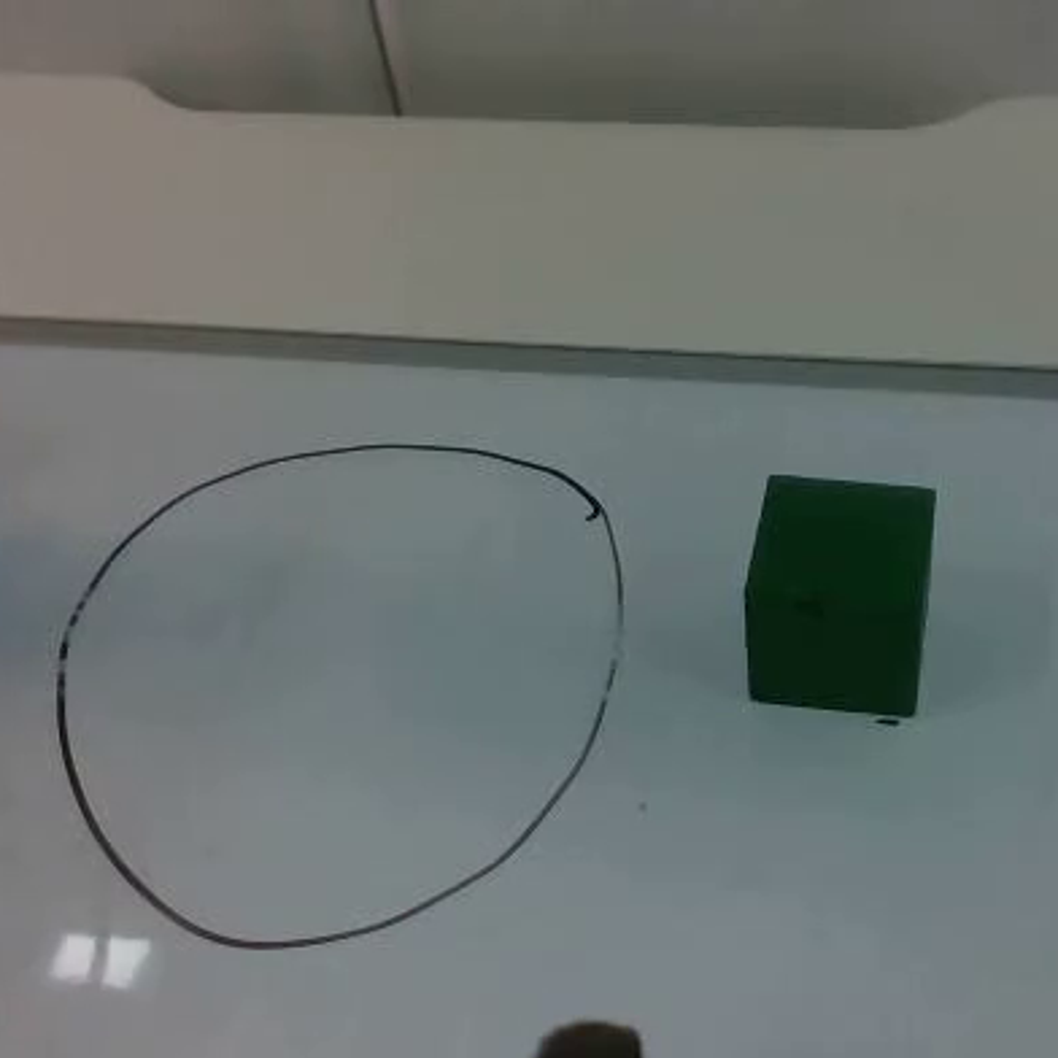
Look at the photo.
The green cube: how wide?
5.0 centimeters
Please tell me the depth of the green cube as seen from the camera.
It's roughly 45.1 centimeters from the lens.
